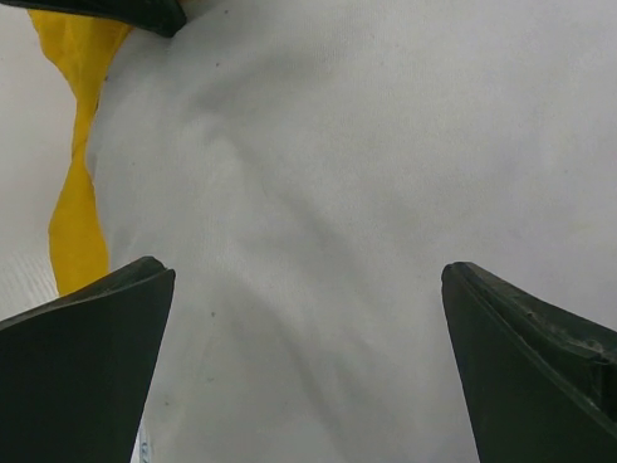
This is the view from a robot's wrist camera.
What is the depth value of the point at x=254, y=248?
(a) 10.2 cm (b) 5.9 cm (c) 17.6 cm
c
What's the range from the camera to the point at x=153, y=276?
(a) 2.9 cm (b) 13.5 cm (c) 6.3 cm
b
How far from the camera would you say the point at x=496, y=58 is?
(a) 27.0 cm (b) 17.4 cm
b
Estimate depth: the point at x=23, y=176.
(a) 17.2 cm (b) 36.7 cm
b
From the camera's point of view, which is nearer: the point at x=0, y=434 or the point at x=551, y=107?
(a) the point at x=0, y=434 (b) the point at x=551, y=107
a
Give an estimate of the distance between the point at x=153, y=276 and the point at x=496, y=58.
(a) 13.9 cm (b) 24.3 cm (c) 7.9 cm
a
What is the distance between the point at x=254, y=248 and the point at x=352, y=242, measured point to point?
(a) 2.2 cm (b) 5.6 cm (c) 3.5 cm (d) 1.4 cm
c
The point at x=352, y=242 is how far from the camera?
(a) 31.1 cm (b) 16.9 cm
b
